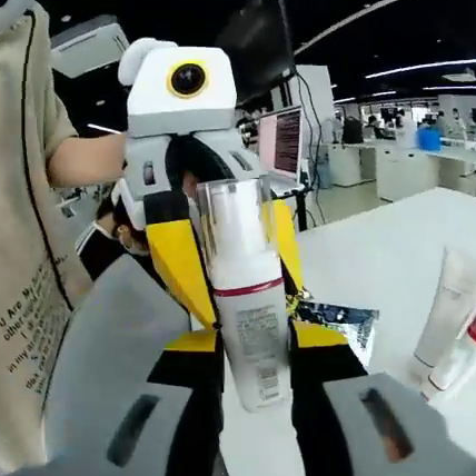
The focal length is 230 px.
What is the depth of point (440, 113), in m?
3.455
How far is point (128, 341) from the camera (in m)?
0.256
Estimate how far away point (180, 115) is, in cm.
13.8
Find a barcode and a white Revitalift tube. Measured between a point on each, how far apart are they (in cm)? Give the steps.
Barcode: pixel (267, 374), depth ~ 9.0 cm
White Revitalift tube: pixel (243, 263), depth ~ 8.5 cm
Offset in the image plane ~ 5.5 cm
Depth offset = 9.0 - 8.5 = 0.5 cm
Total distance = sqrt(offset in the image plane**2 + depth offset**2) = sqrt(5.5**2 + 0.5**2) = 5.5 cm
